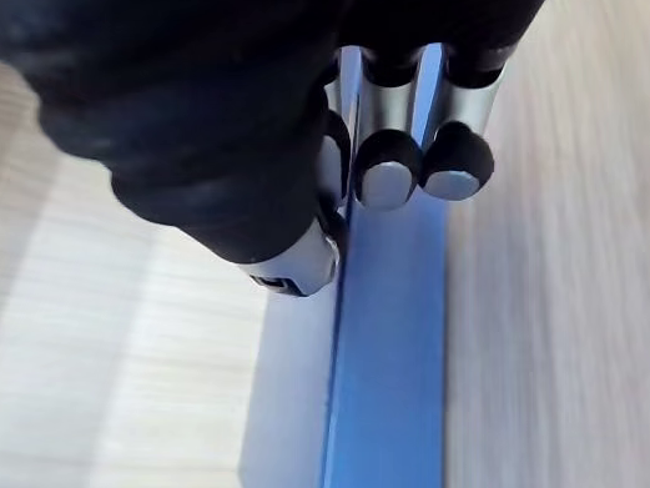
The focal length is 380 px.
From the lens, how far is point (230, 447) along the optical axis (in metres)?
0.32

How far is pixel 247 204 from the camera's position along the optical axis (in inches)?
2.53

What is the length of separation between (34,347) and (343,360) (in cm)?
30.8

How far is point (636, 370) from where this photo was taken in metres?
0.08

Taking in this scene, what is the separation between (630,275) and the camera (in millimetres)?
85

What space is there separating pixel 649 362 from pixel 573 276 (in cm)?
2.6

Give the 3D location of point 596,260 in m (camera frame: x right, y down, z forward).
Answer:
(0.067, 0.004, 0.093)

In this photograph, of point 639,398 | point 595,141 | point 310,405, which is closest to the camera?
point 639,398

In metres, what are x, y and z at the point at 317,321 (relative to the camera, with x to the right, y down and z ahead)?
(-0.003, 0.029, 0.139)

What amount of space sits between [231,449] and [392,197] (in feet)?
0.99

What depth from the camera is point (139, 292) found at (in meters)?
0.34

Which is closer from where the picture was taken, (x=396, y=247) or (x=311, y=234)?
(x=311, y=234)

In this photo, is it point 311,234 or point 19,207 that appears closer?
point 311,234

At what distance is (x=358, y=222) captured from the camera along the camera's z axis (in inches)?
5.15

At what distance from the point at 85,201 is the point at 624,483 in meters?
0.41

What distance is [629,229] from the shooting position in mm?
87

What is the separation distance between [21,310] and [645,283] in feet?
1.30

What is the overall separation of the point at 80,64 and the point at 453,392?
0.14m

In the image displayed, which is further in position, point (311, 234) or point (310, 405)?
point (310, 405)

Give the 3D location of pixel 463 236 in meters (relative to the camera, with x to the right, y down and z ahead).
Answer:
(0.054, -0.003, 0.147)

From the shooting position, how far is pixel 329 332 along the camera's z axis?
0.12 metres

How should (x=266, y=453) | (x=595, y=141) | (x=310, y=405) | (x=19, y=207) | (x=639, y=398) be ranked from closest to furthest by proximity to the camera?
(x=639, y=398)
(x=595, y=141)
(x=310, y=405)
(x=266, y=453)
(x=19, y=207)

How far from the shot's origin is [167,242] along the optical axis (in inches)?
14.42
